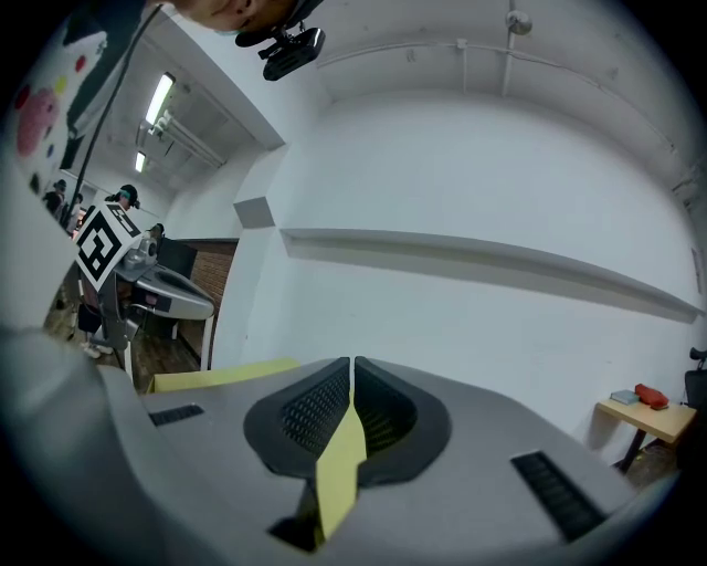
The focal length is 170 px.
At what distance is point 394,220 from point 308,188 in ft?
2.109

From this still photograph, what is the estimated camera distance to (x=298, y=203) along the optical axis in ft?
3.275

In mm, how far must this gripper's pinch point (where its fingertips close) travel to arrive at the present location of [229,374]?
638

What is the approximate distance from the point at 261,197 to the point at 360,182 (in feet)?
2.011

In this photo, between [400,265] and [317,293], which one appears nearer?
[400,265]

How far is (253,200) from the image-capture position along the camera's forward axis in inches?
36.40

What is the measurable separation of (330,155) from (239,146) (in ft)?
8.062

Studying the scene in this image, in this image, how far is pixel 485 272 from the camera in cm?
70.4

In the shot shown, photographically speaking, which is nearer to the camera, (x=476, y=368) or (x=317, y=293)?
(x=476, y=368)

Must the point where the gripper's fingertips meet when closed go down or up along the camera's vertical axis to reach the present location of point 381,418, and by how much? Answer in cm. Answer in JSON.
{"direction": "down", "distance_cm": 2.2}

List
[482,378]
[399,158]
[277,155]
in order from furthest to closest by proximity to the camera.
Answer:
[277,155]
[399,158]
[482,378]

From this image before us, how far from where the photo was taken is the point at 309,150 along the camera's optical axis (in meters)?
1.116

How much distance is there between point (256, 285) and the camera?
3.089ft

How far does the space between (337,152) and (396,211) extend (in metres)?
0.701

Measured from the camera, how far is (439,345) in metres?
0.716

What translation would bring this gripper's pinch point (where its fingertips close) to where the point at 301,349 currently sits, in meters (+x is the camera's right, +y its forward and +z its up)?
(-0.329, 0.862, -0.380)

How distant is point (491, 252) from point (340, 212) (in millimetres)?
796

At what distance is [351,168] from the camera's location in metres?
0.916

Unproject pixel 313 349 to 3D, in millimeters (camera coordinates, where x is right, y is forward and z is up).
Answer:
(-250, 941, -417)

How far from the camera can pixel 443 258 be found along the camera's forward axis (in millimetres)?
793

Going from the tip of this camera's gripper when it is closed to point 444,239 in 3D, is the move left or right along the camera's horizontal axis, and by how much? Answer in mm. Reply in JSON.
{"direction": "right", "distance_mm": 415}

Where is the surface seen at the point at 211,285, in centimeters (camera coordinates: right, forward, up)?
(-157.5, 149.9, -5.8)

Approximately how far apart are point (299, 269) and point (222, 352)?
82.7 centimetres

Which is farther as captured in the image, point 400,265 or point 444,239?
point 400,265

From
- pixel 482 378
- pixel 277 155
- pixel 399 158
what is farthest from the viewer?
pixel 277 155

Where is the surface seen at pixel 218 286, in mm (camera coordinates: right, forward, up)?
(-1421, 1447, -67)

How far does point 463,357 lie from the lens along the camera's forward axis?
2.174 feet
